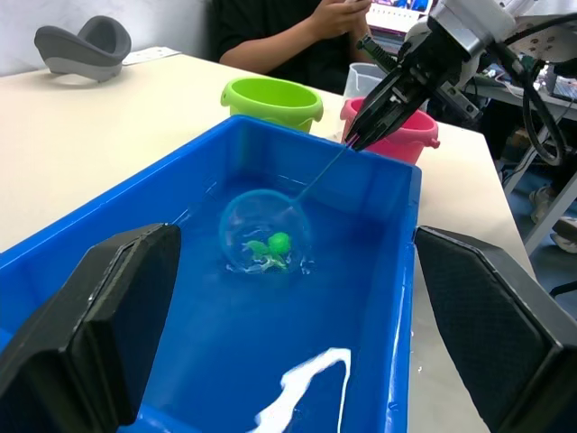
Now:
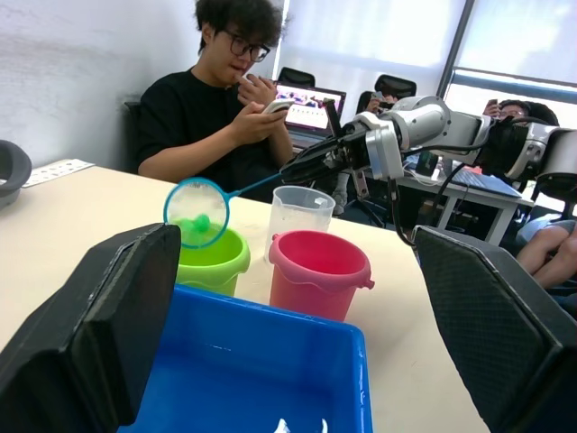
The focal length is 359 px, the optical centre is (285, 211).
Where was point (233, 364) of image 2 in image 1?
[301, 195]
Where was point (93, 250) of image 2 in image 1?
on the gripper
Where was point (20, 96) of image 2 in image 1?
out of view
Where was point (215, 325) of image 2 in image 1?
[289, 158]
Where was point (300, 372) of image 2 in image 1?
[360, 203]
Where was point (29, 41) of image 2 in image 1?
out of view
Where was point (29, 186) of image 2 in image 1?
[127, 64]
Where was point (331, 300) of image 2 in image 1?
[395, 155]
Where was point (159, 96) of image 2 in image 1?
out of view
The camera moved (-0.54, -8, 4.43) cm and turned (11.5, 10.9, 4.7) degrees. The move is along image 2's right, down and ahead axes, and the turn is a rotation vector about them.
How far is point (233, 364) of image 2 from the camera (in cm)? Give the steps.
In image 1: (301, 195)
Lens distortion: small
Corrected for the turn = (301, 195) rotated by (-11.5, -10.9, -4.7) degrees = (234, 269)
Disparity in y = 269 − 364 = -95 px
Pixels from centre = 269 − 211 = 58 px
Depth = (focal length × move down − pixels from centre × move ahead) / disparity = (359 × (-8) − 58 × 4.43) / (-95) = (-2872 − 256.94) / (-95) = -3128.94 / (-95) = 32.9 cm
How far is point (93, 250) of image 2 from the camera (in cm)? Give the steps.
In image 1: it moves with the camera, so can't triangulate
Depth ≈ 7.1 cm
